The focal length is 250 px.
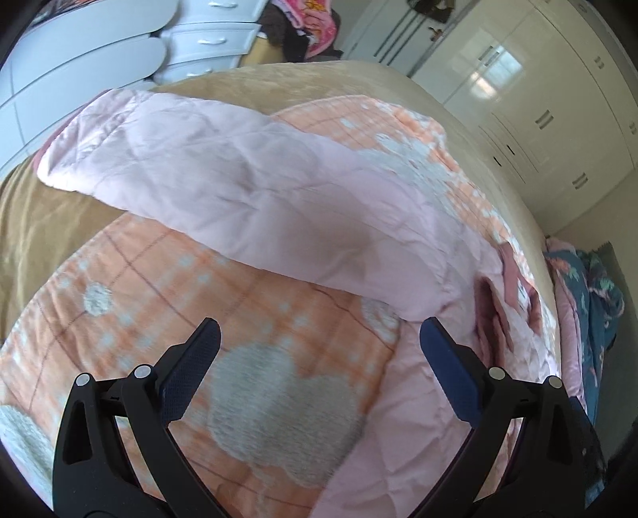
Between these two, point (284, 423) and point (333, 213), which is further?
point (333, 213)

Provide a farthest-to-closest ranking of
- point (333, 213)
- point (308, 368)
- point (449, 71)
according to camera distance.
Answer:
point (449, 71) → point (333, 213) → point (308, 368)

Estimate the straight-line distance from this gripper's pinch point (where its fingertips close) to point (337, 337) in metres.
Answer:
0.06

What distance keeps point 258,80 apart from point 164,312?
1.234 feet

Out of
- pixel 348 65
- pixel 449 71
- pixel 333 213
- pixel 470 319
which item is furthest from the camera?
pixel 449 71

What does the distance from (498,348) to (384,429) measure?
161mm

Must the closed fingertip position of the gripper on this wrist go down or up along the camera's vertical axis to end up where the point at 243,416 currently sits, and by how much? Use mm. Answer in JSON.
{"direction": "down", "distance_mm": 69}

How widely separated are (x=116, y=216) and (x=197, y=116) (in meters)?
0.11

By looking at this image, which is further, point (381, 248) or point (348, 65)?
point (348, 65)

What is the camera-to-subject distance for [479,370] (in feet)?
0.21

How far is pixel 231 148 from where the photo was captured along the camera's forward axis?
0.18 metres

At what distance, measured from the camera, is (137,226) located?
5.75 inches

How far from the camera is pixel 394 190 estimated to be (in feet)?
0.84

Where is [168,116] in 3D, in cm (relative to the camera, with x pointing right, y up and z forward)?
(-13.6, 12.4, 16.6)

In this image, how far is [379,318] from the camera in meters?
0.21

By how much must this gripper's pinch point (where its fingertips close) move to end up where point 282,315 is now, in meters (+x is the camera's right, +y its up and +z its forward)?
(-0.026, -0.009, 0.040)

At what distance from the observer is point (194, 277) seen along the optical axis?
151 mm

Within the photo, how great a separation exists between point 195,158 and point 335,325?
167 millimetres

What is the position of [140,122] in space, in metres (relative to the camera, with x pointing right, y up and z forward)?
(-0.160, 0.118, 0.153)

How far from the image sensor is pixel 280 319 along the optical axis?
16.9cm

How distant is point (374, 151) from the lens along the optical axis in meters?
0.35

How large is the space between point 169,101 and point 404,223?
27.3 centimetres

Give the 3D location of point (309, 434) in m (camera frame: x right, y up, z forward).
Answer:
(-0.006, -0.126, 0.139)

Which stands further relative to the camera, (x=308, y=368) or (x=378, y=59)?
(x=378, y=59)

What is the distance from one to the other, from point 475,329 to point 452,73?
2420 mm

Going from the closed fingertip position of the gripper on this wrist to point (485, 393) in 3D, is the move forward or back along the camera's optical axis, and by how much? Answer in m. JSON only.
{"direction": "back", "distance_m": 0.075}

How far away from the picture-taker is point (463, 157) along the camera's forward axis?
69.8 centimetres
